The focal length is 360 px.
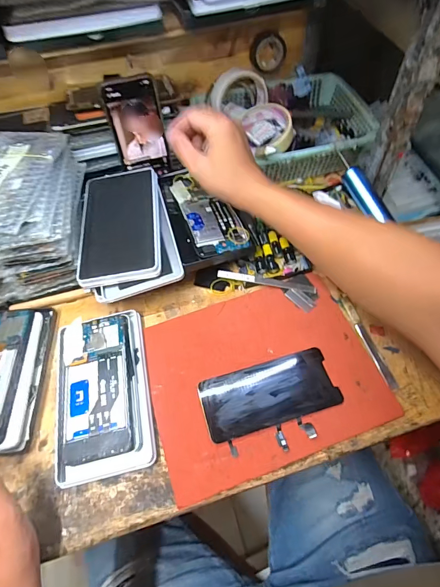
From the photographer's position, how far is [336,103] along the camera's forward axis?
24.12 inches

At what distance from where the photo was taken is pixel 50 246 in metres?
0.42

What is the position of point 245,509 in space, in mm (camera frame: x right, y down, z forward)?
(66, 555, 944)

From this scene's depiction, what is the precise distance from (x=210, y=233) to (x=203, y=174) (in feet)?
0.33

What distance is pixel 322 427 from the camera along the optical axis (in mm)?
386

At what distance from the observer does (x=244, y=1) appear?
0.43 meters

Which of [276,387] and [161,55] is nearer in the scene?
[276,387]

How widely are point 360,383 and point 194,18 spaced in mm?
483

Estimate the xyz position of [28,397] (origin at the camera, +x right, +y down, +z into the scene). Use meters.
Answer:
(-0.216, 0.117, 0.417)

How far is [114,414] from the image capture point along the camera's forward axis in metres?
0.39

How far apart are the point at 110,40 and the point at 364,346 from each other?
49.1 centimetres

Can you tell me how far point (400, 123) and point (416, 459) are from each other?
2.463 feet

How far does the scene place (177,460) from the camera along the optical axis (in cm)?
37.6

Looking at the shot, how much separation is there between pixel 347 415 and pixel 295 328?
113 mm

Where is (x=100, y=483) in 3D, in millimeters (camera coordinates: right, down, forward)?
(-121, 193, 377)

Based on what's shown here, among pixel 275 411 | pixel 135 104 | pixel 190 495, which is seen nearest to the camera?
pixel 190 495

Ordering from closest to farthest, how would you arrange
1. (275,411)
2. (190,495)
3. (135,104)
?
(190,495) < (275,411) < (135,104)

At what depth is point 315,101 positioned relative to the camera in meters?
0.63

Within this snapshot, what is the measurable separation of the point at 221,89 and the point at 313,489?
2.020ft

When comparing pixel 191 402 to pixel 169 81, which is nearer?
pixel 191 402

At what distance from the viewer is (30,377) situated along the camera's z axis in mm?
427

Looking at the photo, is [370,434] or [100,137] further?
[100,137]

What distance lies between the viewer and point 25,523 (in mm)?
320
